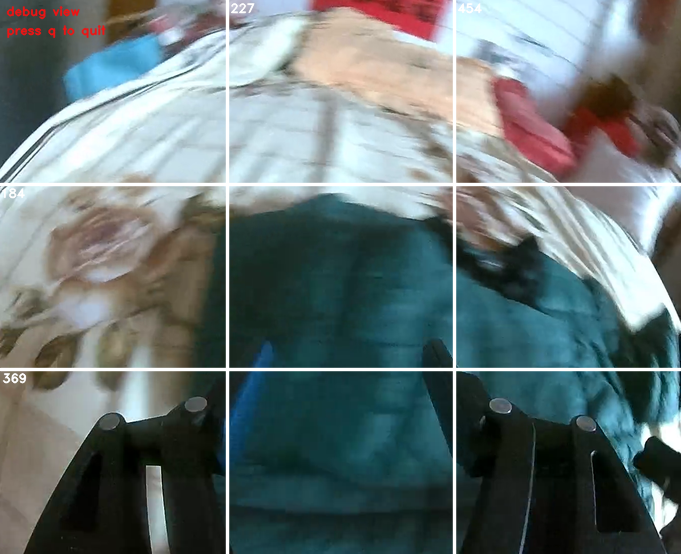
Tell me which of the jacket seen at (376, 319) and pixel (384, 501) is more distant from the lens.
The jacket seen at (376, 319)
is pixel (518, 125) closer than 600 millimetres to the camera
No
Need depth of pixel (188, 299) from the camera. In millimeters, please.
Approximately 236 millimetres
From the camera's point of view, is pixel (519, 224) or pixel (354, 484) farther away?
Pixel (519, 224)
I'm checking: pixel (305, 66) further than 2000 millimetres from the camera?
No
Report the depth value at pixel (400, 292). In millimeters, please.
Approximately 248 millimetres
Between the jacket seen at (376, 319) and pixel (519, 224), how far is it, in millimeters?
Approximately 314 millimetres
